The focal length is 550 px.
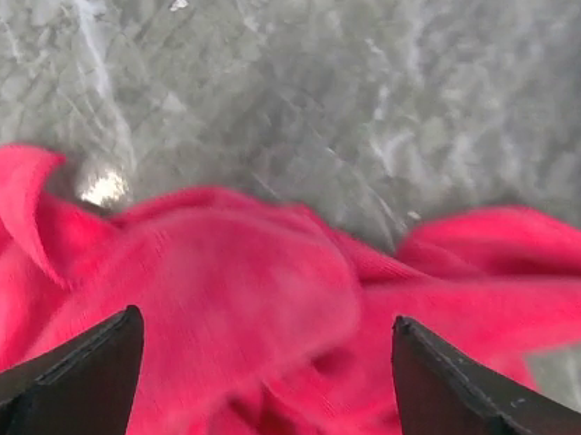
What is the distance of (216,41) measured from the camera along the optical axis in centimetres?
26.8

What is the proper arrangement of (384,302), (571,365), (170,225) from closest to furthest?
(170,225) < (384,302) < (571,365)

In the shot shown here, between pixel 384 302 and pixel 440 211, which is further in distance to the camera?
pixel 440 211

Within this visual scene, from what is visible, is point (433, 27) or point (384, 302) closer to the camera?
point (384, 302)

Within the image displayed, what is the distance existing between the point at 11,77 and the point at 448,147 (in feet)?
0.713

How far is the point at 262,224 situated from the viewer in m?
0.245

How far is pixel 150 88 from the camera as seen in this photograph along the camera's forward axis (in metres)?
0.263

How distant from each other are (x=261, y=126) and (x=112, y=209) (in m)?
0.082

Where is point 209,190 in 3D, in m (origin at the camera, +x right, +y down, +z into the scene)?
(-0.039, -0.012, 0.262)

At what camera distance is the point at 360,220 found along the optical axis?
290mm

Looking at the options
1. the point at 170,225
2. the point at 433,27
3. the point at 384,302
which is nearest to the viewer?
the point at 170,225

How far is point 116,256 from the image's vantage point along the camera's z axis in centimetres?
23.5

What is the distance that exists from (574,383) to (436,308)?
0.138 meters

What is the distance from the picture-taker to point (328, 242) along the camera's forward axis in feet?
0.843

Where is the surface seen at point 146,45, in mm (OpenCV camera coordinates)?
(-67, -80, 262)

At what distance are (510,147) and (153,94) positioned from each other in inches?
7.55

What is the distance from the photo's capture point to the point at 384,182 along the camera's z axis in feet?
0.956

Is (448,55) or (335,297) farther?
(448,55)

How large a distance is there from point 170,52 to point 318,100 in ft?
0.247

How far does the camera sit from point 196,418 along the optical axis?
0.725ft

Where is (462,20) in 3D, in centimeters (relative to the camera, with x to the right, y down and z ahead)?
(9.0, -10.3, 29.5)

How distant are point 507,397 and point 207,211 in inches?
6.83

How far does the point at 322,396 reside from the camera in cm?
24.8
